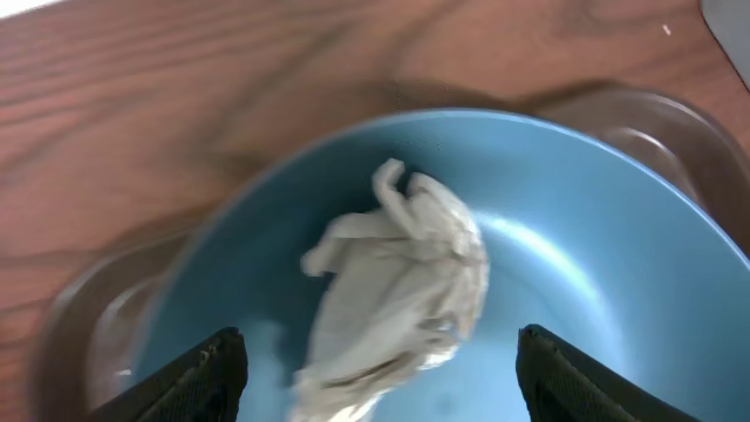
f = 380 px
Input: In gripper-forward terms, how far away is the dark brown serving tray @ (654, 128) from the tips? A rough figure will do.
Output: 0.10 meters
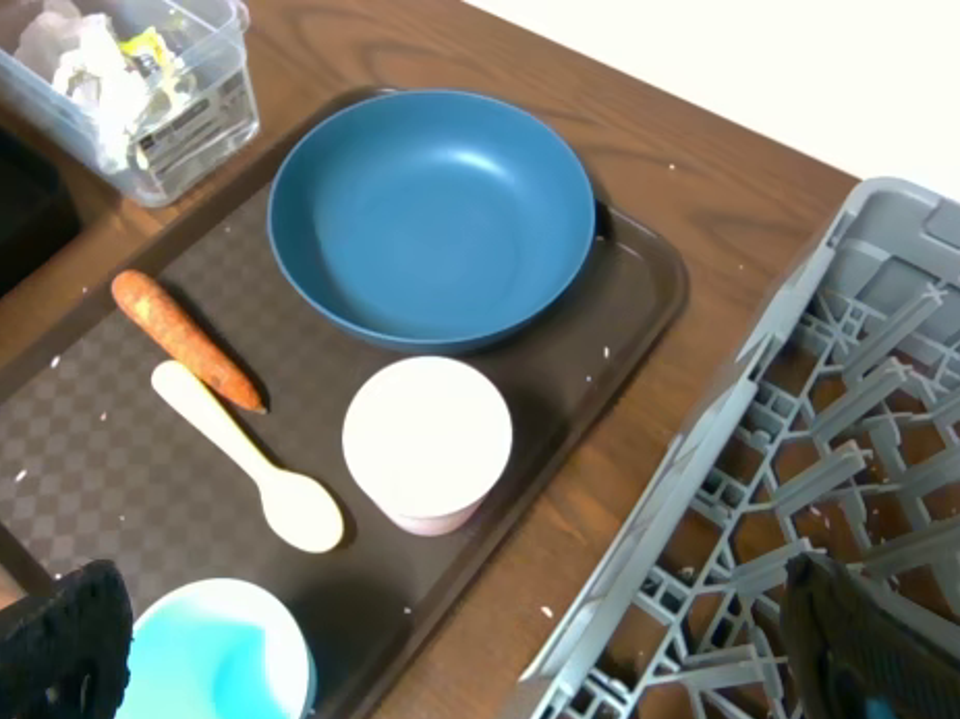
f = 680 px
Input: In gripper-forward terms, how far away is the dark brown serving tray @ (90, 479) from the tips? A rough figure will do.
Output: 0.25 meters
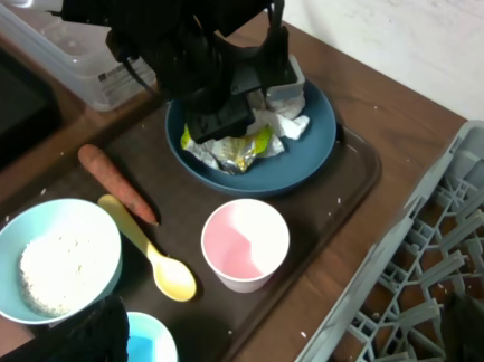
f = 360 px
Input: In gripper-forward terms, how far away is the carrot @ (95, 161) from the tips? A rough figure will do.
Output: 0.31 meters
